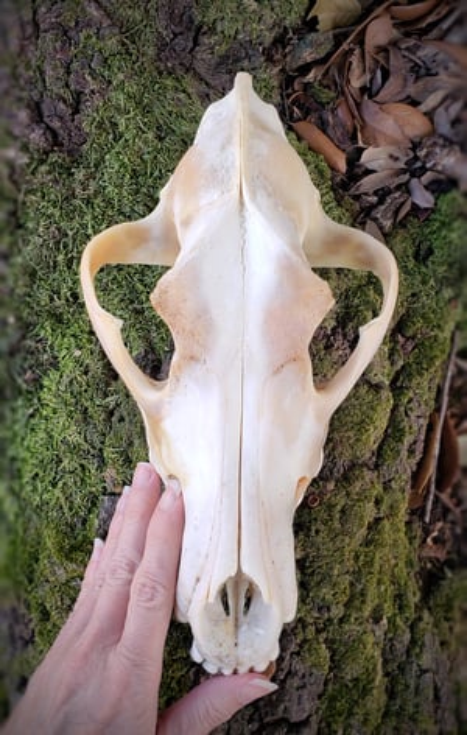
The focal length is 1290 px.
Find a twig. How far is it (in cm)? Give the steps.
Location: (439, 425)
Opposite edges: (425, 522), (455, 332)
Size in the image = √((455 − 425)² + (522 − 332)²) = 192 px
True size ≈ 9.7 cm
Depth = focal length × true size ÷ size in the image = 1290 × 9.7 ÷ 192 = 65.2 cm
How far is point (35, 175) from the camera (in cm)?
64.8
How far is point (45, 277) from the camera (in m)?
0.647
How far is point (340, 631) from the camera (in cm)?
62.7
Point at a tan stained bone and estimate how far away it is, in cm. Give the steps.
Location: (240, 363)
Opposite edges: (235, 667), (240, 73)
Size in the image = √((240 − 235)² + (667 − 73)²) = 594 px
True size ≈ 24.3 cm
Depth = focal length × true size ÷ size in the image = 1290 × 24.3 ÷ 594 = 52.8 cm
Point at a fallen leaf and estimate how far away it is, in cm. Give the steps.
Location: (379, 181)
Opposite edges: (351, 189), (408, 175)
Size in the image = √((408 − 351)² + (189 − 175)²) = 59 px
True size ≈ 3.0 cm
Depth = focal length × true size ÷ size in the image = 1290 × 3.0 ÷ 59 = 65.6 cm
